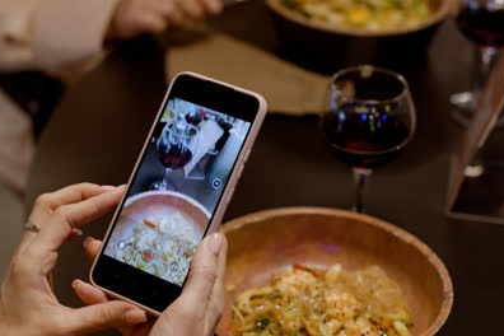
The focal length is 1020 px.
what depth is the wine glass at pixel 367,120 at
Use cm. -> The camera is 100.4 cm from the wine glass at pixel 367,120.
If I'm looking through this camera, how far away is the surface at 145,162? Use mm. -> About 888 mm.
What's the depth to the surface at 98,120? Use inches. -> That's 48.9 in.
